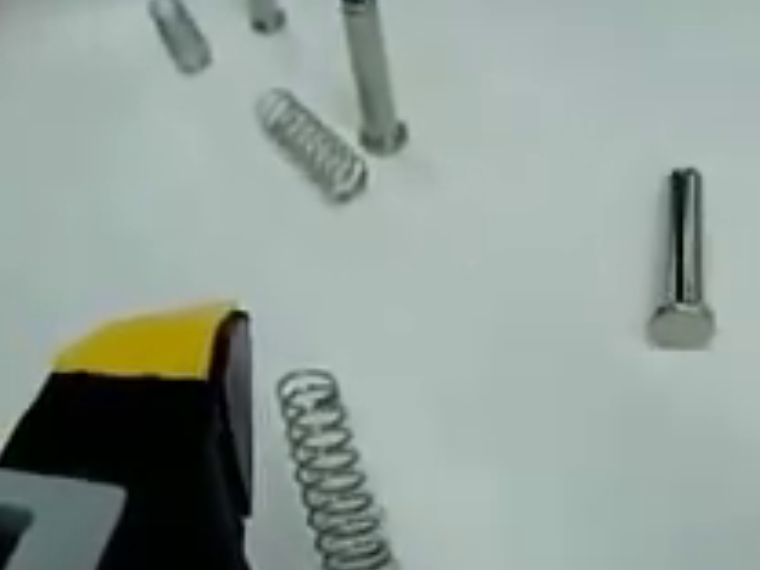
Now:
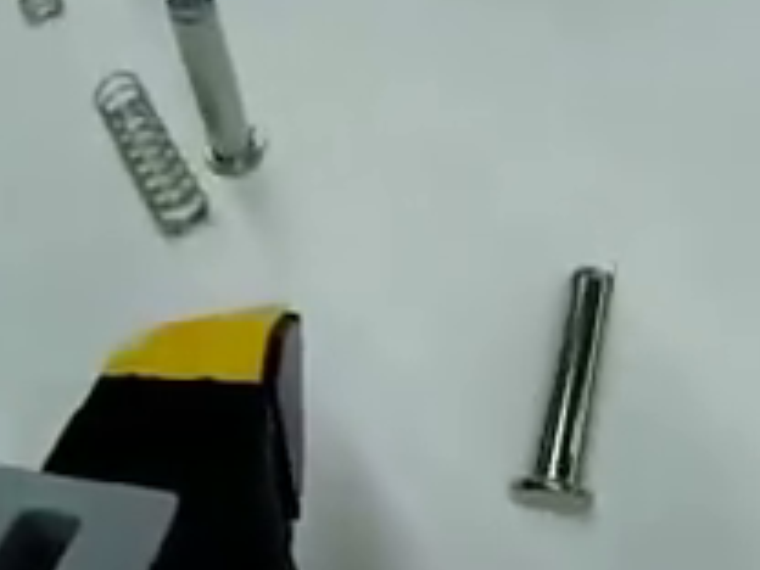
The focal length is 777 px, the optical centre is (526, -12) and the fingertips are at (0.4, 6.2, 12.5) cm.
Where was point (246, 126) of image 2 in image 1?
[394, 118]
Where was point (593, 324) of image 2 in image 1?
[689, 205]
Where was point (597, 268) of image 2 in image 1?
[686, 167]
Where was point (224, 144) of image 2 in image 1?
[377, 129]
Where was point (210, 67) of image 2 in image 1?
[369, 61]
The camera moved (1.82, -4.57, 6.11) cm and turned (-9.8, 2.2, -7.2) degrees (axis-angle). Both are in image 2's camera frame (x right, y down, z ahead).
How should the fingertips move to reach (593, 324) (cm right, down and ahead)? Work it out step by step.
Same point in image 1: (689, 205)
Lens distortion: large, but it mostly cancels out here
Without the rotation = (689, 205) rotated by (9.8, -2.2, 7.2) degrees = (634, 82)
Shift in y = 82 - 324 = -242 px
Pixels from centre = 82 - (-12) = 94 px
Depth = (focal length · move down - pixels from centre · move ahead) / shift = (777 · (-4.57) - 94 · 6.11) / (-242) = (-3550.89 - 574.34) / (-242) = -4125.23 / (-242) = 17.0 cm
Right of the camera ≈ 1.6 cm
Down from the camera ≈ 7.9 cm
From the fingertips = (right, down, depth) - fingertips = (1.6, 7.9, 17.0) - (0.4, 6.2, 12.5) = (1.2, 1.7, 4.5) cm
Between the fingers? no
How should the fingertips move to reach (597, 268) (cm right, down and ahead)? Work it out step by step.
Same point in image 1: (686, 167)
Lens distortion: small
Without the rotation = (686, 167) rotated by (9.8, -2.2, 7.2) degrees = (637, 47)
Shift in y = 47 - 268 = -221 px
Pixels from centre = 47 - (-12) = 59 px
Depth = (focal length · move down - pixels from centre · move ahead) / shift = (777 · (-4.57) - 59 · 6.11) / (-221) = (-3550.89 - 360.49) / (-221) = -3911.38 / (-221) = 17.7 cm
Right of the camera ≈ 1.7 cm
Down from the camera ≈ 6.7 cm
From the fingertips = (right, down, depth) - fingertips = (1.7, 6.7, 17.7) - (0.4, 6.2, 12.5) = (1.3, 0.5, 5.2) cm
Between the fingers? no
